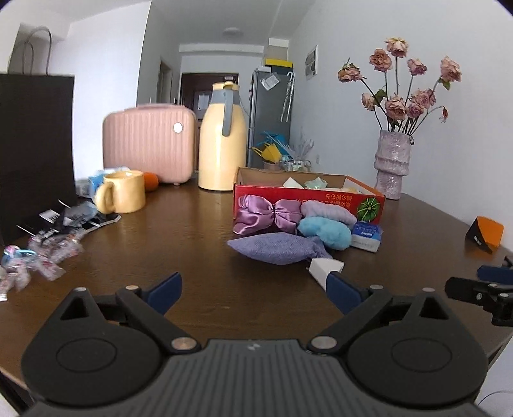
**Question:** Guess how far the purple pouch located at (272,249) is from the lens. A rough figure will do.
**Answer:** 0.28m

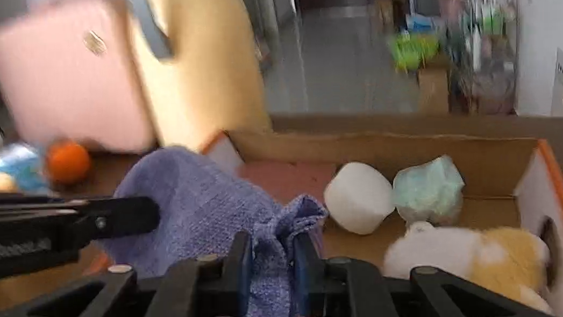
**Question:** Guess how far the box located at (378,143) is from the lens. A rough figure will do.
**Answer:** 0.37m

